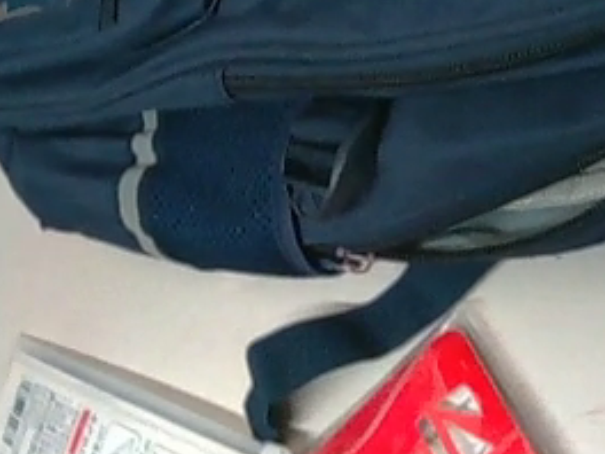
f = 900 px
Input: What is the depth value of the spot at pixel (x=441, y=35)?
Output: 22.8 cm
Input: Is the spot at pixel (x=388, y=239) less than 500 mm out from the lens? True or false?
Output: True
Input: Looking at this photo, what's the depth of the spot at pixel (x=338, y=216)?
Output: 26.5 cm
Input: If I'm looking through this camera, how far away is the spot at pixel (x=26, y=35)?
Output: 35.0 cm
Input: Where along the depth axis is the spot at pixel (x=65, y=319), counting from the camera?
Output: 45.3 cm
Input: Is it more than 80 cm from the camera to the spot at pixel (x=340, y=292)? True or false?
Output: False
